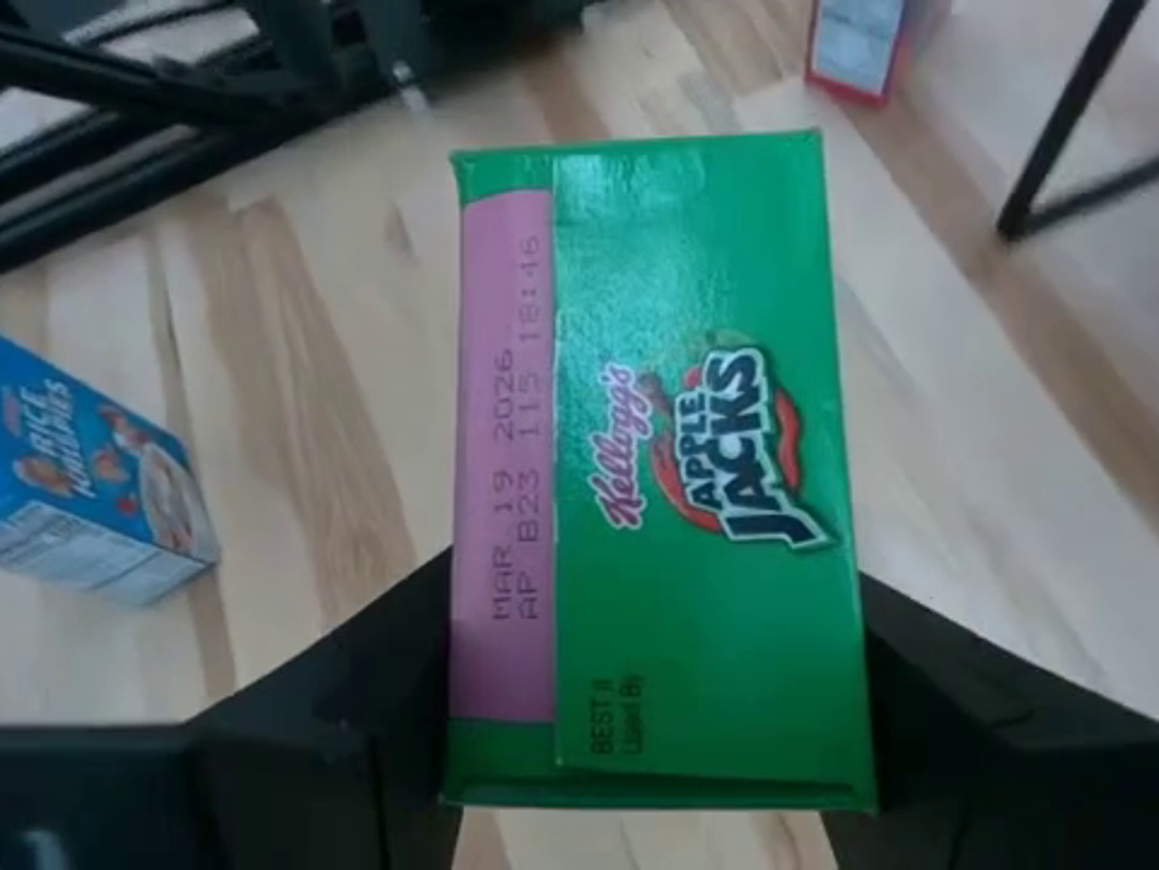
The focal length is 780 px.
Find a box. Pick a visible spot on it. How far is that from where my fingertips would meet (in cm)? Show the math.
Where the fingertips would meet: at (631, 574), depth ≈ 10.9 cm
Box: at (30, 479), depth ≈ 26.2 cm
Forward = object depth - fingertip depth = 26.2 - 10.9 = 15.3 cm
Right of the fingertips ≈ -18.9 cm
Down from the fingertips ≈ -0.5 cm
Total distance = √(forward² + right² + down²) = √(15.3² + (-18.9)² + (-0.5)²) = 24.3 cm
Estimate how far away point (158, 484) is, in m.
0.340
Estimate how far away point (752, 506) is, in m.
0.076
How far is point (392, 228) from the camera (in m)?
0.412
